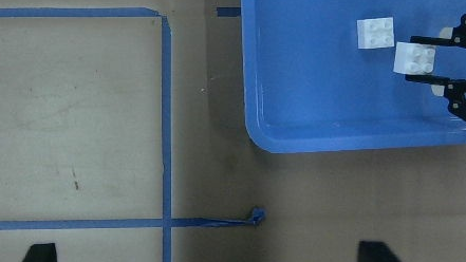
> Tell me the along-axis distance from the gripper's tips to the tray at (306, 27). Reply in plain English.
39.5 cm ahead.
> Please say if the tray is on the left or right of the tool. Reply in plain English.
That's right.
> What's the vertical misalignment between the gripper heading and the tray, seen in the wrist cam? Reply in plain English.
Just 6.5 cm up.
